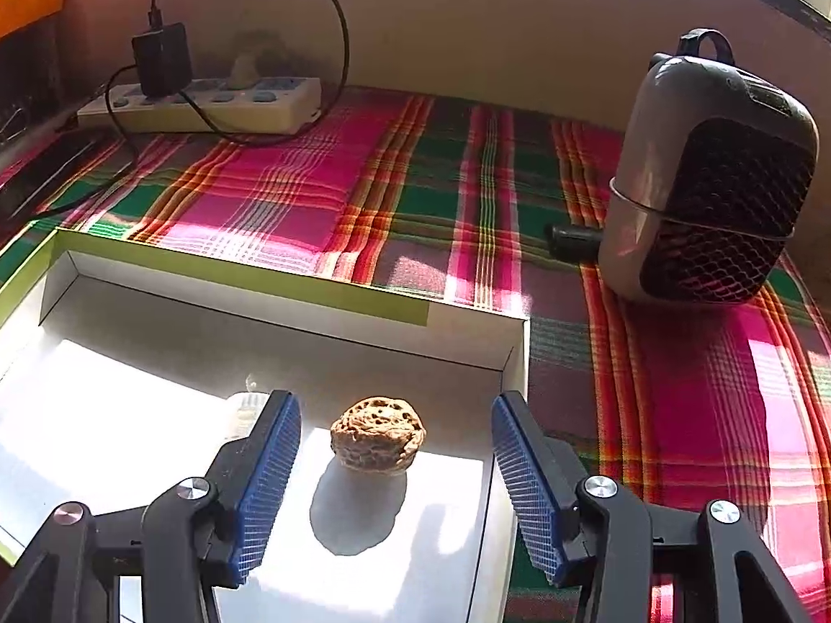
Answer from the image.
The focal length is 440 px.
Prompt: If you stood where the camera is, facing the same way, which way, right or left, would you turn your head to look straight at the grey portable speaker?
Response: right

Prompt: Which way, left or right in the image, would the walnut be shoved if the grey portable speaker were pushed straight into it?
Response: left

Prompt: Assuming they are the same real size, which would fill more of this camera's frame, the power strip or the walnut?
Response: the walnut

Prompt: Is a small rightward camera yaw a good way to centre the power strip?
Response: no

Prompt: To slide the power strip away from the centre of the photo, which side of it should you push on, left or right?
Response: right

